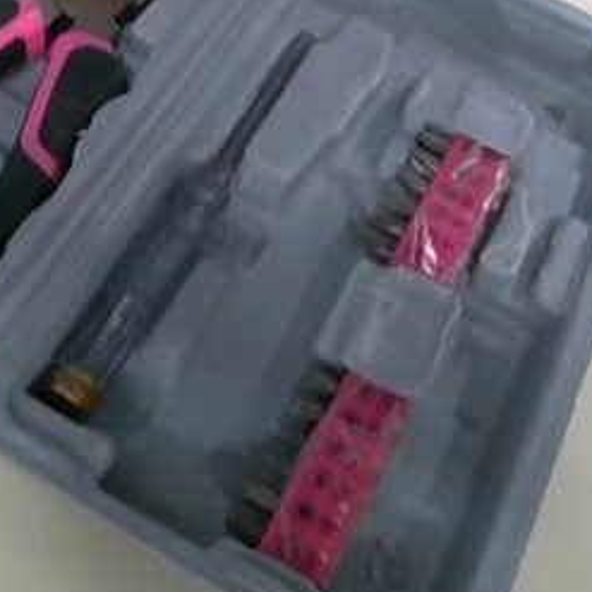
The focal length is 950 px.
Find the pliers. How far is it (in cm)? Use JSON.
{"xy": [68, 22], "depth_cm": 26.4}
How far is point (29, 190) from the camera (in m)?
0.232
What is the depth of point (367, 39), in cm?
27.5
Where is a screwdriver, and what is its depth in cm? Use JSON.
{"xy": [159, 262], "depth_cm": 23.2}
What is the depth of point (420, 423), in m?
0.221
